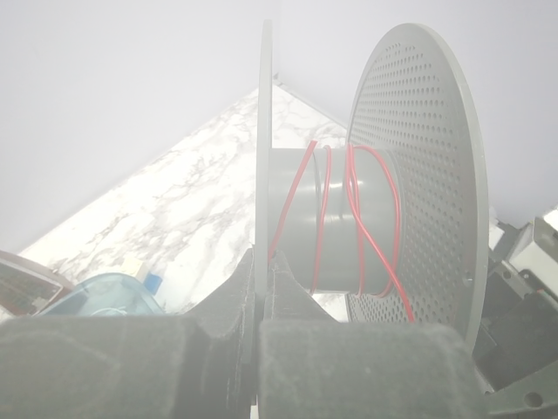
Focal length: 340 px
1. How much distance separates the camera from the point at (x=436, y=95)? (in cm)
12.5 cm
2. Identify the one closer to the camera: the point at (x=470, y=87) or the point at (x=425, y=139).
the point at (x=425, y=139)
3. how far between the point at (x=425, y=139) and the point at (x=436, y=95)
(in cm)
1.7 cm
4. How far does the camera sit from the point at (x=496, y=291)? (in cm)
25.9 cm
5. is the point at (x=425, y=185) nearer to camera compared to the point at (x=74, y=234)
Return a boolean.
true
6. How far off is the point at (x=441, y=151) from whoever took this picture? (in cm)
12.1 cm
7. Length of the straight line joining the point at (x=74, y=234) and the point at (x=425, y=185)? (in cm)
75.2 cm
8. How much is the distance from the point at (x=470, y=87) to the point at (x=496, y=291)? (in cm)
53.4 cm
